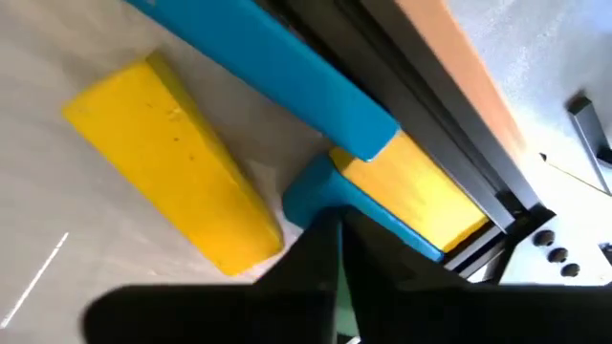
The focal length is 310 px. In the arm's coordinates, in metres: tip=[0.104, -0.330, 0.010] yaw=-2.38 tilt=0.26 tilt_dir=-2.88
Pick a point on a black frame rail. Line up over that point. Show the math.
Black frame rail: pixel (449, 125)
Going straight down, the gripper lands at: (322, 199)
Offset right in the picture ≈ 0.034 m
Offset up in the picture ≈ 0.035 m
Picture right, in the arm's axes = (cos(yaw), sin(yaw)) = (cos(-2.38), sin(-2.38)) = (-0.724, -0.690)
Picture up, in the arm's axes = (-sin(yaw), cos(yaw)) = (0.690, -0.724)
Move = offset right * picture right + offset up * picture up = 0.034 * (-0.724, -0.690) + 0.035 * (0.690, -0.724) = (0.000, -0.049) m
New position = tip + move = (0.104, -0.330) + (0.000, -0.049) = (0.104, -0.379) m
Length of the move = sqrt(0.000^2 + (-0.049)^2) = 0.049 m
Lined up before the move (within 0.02 m)? 0.049 >= 0.02, so no
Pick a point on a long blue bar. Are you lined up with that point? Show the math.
Long blue bar: pixel (278, 71)
Going straight down, the gripper lands at: (322, 199)
Offset right in the picture ≈ -0.020 m
Offset up in the picture ≈ 0.055 m
Picture right, in the arm's axes = (cos(yaw), sin(yaw)) = (cos(-2.38), sin(-2.38)) = (-0.724, -0.690)
Picture up, in the arm's axes = (-sin(yaw), cos(yaw)) = (0.690, -0.724)
Move = offset right * picture right + offset up * picture up = -0.020 * (-0.724, -0.690) + 0.055 * (0.690, -0.724) = (0.052, -0.026) m
New position = tip + move = (0.104, -0.330) + (0.052, -0.026) = (0.156, -0.356) m
Length of the move = sqrt(0.052^2 + (-0.026)^2) = 0.058 m
Lined up (within 0.02 m)? 0.058 >= 0.02, so no
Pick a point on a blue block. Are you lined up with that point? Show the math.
Blue block: pixel (320, 195)
Going straight down, the gripper lands at: (322, 199)
Offset right in the picture ≈ -0.007 m
Offset up in the picture ≈ 0.015 m
Picture right, in the arm's axes = (cos(yaw), sin(yaw)) = (cos(-2.38), sin(-2.38)) = (-0.724, -0.690)
Picture up, in the arm's axes = (-sin(yaw), cos(yaw)) = (0.690, -0.724)
Move = offset right * picture right + offset up * picture up = -0.007 * (-0.724, -0.690) + 0.015 * (0.690, -0.724) = (0.015, -0.006) m
New position = tip + move = (0.104, -0.330) + (0.015, -0.006) = (0.119, -0.336) m
Length of the move = sqrt(0.015^2 + (-0.006)^2) = 0.016 m
Lined up (within 0.02 m)? 0.016 < 0.02, so yes
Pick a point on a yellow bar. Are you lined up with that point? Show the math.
Yellow bar: pixel (177, 166)
Going straight down, the gripper lands at: (322, 199)
Offset right in the picture ≈ -0.048 m
Offset up in the picture ≈ 0.028 m
Picture right, in the arm's axes = (cos(yaw), sin(yaw)) = (cos(-2.38), sin(-2.38)) = (-0.724, -0.690)
Picture up, in the arm's axes = (-sin(yaw), cos(yaw)) = (0.690, -0.724)
Move = offset right * picture right + offset up * picture up = -0.048 * (-0.724, -0.690) + 0.028 * (0.690, -0.724) = (0.054, 0.013) m
New position = tip + move = (0.104, -0.330) + (0.054, 0.013) = (0.158, -0.317) m
Length of the move = sqrt(0.054^2 + 0.013^2) = 0.056 m
Lined up (within 0.02 m)? 0.056 >= 0.02, so no
